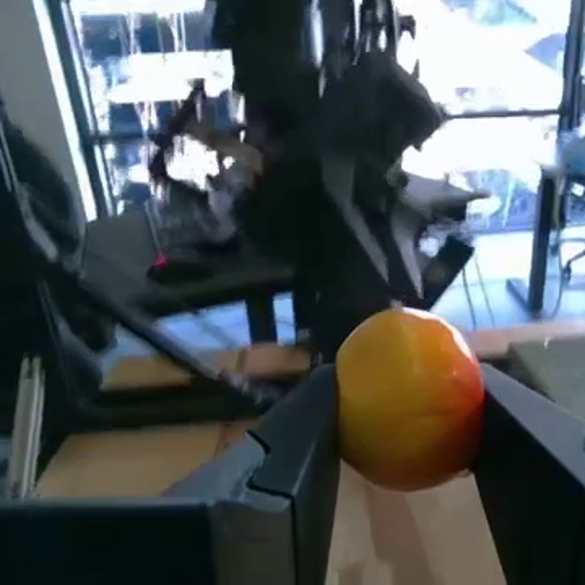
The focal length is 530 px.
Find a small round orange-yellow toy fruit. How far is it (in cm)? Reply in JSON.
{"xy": [408, 374], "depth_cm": 8.9}
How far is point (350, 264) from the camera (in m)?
0.224
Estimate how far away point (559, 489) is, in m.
0.065
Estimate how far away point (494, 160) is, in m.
3.640
